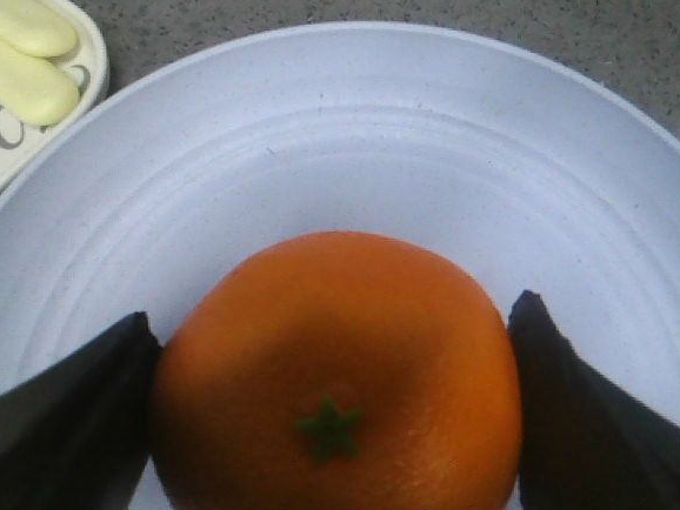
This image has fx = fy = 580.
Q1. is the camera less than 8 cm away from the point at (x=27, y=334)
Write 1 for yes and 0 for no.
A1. 0

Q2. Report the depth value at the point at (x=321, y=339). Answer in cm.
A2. 9.5 cm.

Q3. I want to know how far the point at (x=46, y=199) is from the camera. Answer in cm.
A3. 16.2 cm.

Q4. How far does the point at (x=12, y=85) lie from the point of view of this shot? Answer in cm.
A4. 20.4 cm.

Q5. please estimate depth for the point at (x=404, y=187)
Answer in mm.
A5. 184 mm.

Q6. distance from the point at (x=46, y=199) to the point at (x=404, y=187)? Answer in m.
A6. 0.104 m.

